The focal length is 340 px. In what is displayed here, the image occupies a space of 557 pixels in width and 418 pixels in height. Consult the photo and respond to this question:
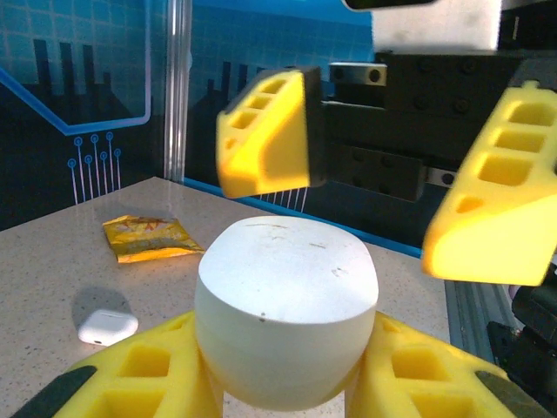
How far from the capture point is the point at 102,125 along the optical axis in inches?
26.79

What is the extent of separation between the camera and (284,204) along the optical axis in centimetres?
82.7

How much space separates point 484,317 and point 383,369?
57.5 cm

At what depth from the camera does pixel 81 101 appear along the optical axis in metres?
0.622

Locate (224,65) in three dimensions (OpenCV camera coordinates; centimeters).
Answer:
(-12.5, -32.7, 77.3)

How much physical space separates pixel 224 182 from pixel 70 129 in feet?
2.046

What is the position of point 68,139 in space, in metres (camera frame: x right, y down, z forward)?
(-0.388, -0.127, 0.619)

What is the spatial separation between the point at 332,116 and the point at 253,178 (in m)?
0.065

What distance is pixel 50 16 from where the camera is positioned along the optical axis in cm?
53.5

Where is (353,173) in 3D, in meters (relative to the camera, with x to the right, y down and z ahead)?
(0.041, -0.019, 0.183)

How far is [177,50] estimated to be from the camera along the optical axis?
77.7 cm

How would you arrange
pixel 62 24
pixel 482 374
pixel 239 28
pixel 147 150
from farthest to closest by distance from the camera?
pixel 147 150
pixel 239 28
pixel 62 24
pixel 482 374

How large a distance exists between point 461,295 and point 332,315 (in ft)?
2.031

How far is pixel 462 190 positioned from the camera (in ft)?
0.279

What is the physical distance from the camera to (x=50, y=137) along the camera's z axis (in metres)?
0.587

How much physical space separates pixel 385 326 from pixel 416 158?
101 mm

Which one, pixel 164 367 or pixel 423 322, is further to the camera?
pixel 423 322

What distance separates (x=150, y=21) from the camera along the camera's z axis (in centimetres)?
71.4

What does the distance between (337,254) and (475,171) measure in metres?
0.043

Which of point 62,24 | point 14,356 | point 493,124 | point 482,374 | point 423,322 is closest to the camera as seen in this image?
point 482,374

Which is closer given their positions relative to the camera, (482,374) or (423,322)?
(482,374)

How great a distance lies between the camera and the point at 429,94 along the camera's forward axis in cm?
14.0

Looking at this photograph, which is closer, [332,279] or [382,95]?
[332,279]
